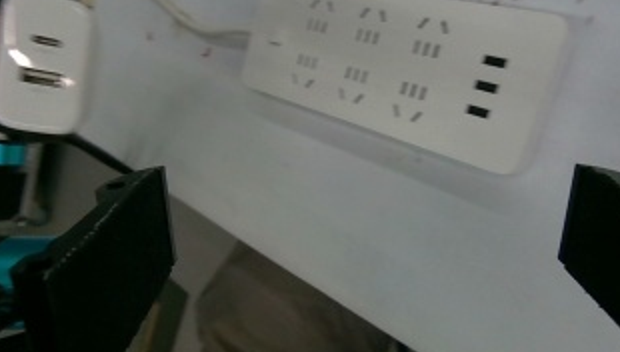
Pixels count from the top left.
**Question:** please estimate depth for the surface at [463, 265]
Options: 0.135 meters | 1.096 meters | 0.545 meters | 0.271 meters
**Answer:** 0.271 meters

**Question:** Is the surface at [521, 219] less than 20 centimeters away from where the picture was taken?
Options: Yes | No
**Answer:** No

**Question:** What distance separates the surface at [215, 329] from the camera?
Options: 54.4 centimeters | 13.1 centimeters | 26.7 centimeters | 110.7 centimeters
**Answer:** 54.4 centimeters

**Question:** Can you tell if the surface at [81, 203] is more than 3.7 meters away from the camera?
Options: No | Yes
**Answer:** No

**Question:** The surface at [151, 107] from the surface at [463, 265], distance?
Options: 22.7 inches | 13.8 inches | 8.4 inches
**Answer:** 13.8 inches

